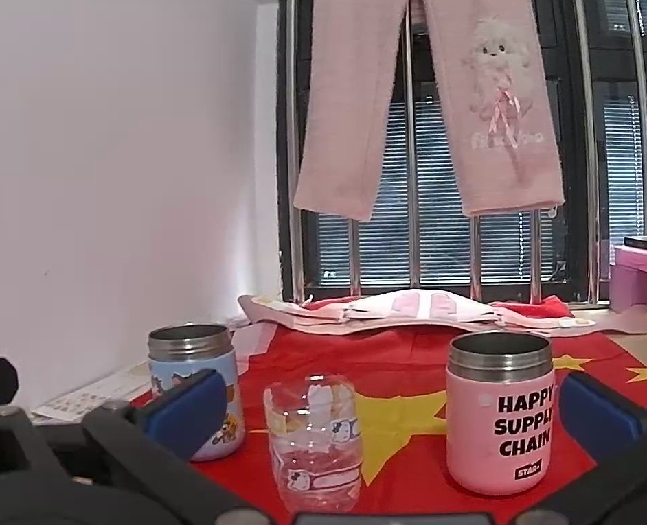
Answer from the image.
Is a red flag cloth visible? Reply YES or NO. YES.
If I'm looking through this camera, how far away is the pink cup seen at (500, 414)? Measure in centimeters. Number only. 32.8
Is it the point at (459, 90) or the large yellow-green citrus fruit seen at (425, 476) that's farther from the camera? Large yellow-green citrus fruit not visible.
